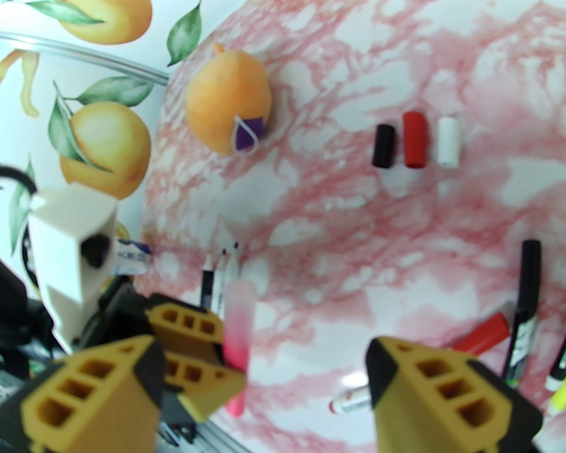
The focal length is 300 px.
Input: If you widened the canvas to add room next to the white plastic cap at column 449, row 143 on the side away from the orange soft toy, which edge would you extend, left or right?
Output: Right.
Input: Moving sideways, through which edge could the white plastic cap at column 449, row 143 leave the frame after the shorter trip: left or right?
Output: Right.
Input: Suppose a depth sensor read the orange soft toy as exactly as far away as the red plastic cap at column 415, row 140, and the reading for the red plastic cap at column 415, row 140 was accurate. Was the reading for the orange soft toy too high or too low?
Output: Too low.
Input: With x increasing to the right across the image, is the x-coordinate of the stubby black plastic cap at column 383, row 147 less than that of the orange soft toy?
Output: No.
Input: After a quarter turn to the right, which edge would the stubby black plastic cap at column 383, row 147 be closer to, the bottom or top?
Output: Bottom.
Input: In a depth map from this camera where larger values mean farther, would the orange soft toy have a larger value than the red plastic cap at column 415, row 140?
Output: Yes.
